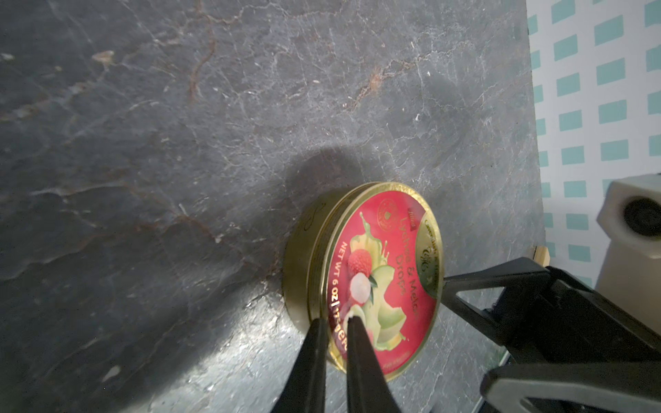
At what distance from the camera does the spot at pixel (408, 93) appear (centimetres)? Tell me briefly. Looks like 20.1 cm.
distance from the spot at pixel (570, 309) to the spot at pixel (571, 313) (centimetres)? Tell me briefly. About 0.2 cm apart.
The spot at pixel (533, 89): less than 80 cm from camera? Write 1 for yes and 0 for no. 1
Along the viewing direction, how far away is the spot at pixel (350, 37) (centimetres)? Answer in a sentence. I'd estimate 16.3 cm.
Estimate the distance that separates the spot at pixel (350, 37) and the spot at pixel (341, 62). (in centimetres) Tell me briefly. roughly 2.1 cm
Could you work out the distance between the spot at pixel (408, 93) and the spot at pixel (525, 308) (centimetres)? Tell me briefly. Best guess: 18.0 cm.
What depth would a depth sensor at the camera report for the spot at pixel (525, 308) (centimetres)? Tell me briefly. Estimated at 16.9 cm.
